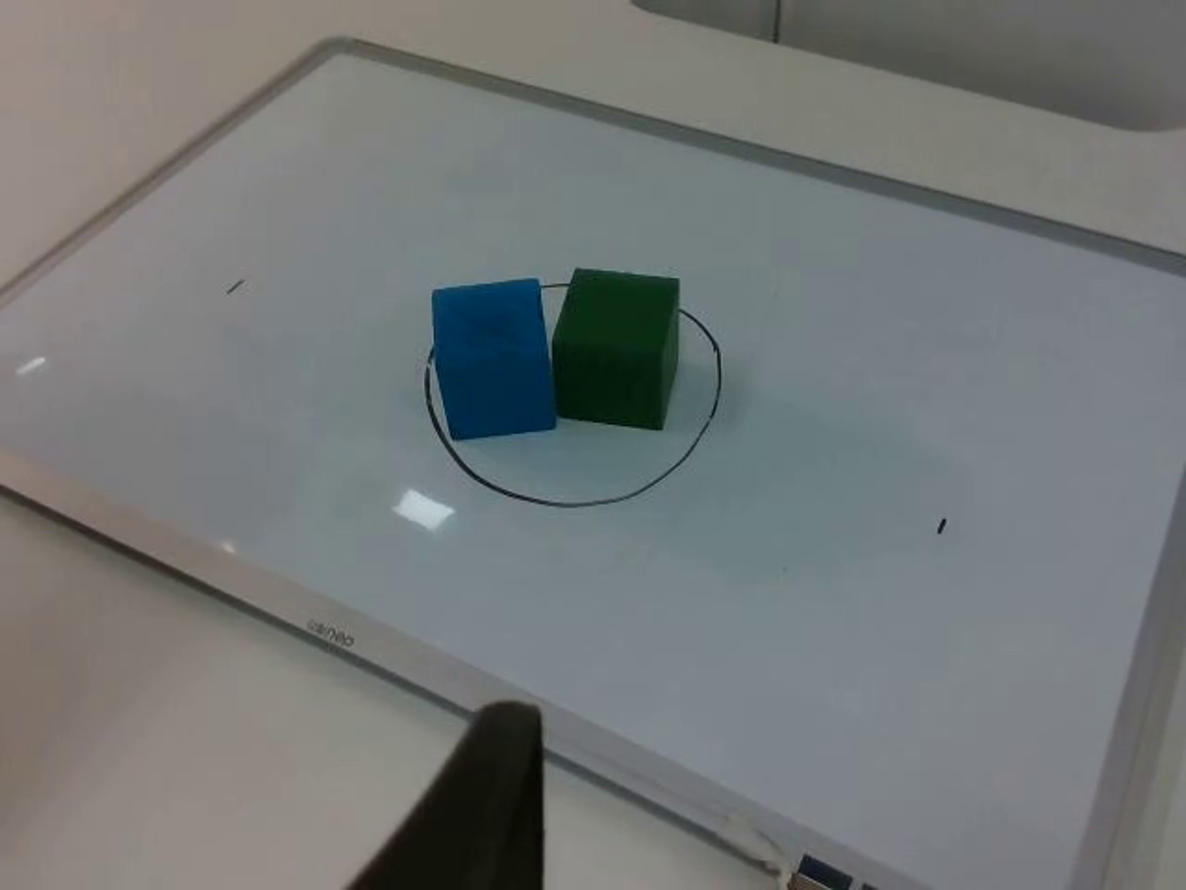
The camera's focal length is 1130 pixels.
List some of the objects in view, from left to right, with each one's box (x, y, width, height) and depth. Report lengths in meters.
- whiteboard: [0, 44, 1186, 846], 0.445 m
- blue cube: [432, 280, 124, 159], 0.484 m
- green cube: [552, 269, 128, 161], 0.481 m

